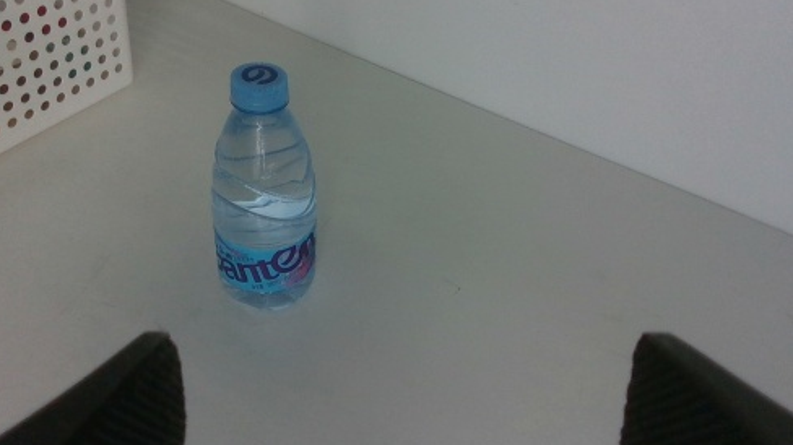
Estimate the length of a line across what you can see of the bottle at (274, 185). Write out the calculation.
Actual size ≈ 5.8 cm
Opposite edges: (213, 185), (314, 185)
Size in pixels = 314 - 213 = 101 px
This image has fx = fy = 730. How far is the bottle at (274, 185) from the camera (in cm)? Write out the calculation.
Distance from the camera = focal length × actual size / size in pixels = 730 × 5.8 / 101 = 41.9 cm
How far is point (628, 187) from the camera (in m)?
0.60
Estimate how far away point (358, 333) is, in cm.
47.2
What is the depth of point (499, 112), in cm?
67.4
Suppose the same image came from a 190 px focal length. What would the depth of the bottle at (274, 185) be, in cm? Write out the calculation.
Distance from the camera = focal length × actual size / size in pixels = 190 × 5.8 / 101 = 10.9 cm
